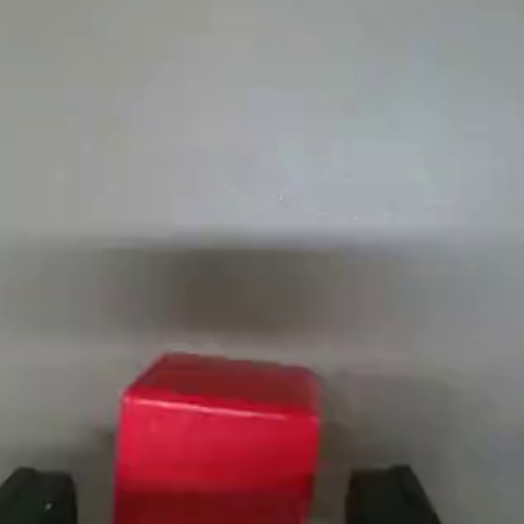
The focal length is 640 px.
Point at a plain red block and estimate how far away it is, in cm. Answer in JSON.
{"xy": [214, 471], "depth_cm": 15.5}
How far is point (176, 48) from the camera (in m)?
0.196
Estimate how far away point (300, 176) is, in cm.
19.7
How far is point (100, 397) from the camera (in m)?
0.205
